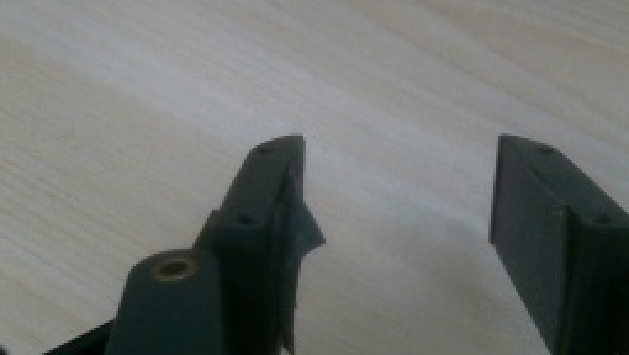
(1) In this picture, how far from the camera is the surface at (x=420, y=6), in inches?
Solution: Roughly 6.1 in.
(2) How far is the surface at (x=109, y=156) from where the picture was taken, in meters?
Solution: That's 0.155 m.
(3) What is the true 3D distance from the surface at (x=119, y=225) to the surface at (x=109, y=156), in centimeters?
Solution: roughly 2.0 cm
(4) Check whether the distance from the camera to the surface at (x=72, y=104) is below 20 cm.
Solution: yes
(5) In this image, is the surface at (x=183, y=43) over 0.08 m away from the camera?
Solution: yes
